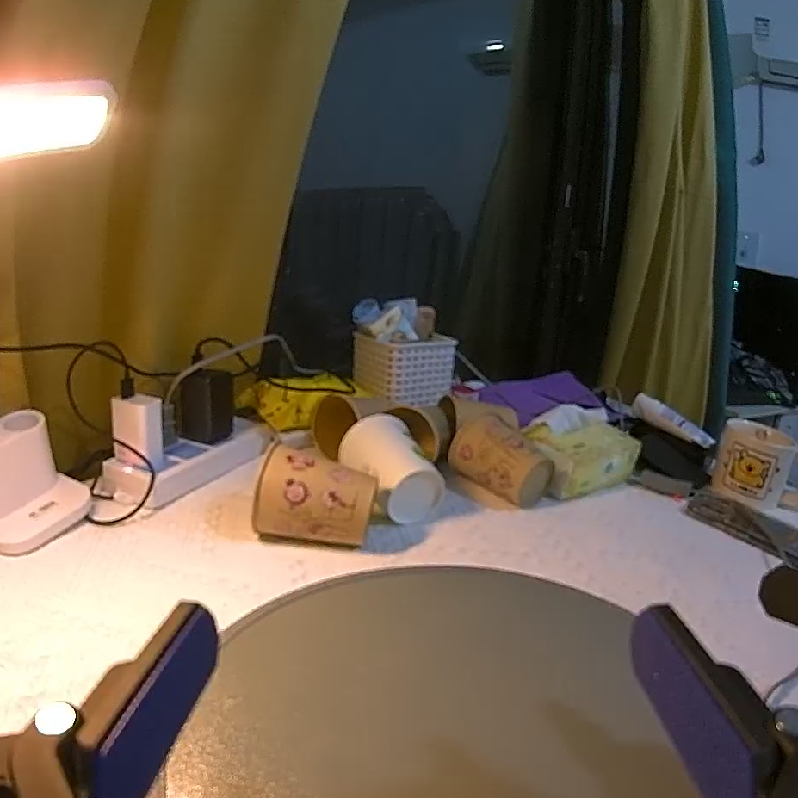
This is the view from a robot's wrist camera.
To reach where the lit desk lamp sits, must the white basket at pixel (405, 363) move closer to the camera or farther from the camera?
closer
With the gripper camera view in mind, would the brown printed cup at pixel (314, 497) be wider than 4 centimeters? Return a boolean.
True
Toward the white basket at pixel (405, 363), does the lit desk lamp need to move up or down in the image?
up
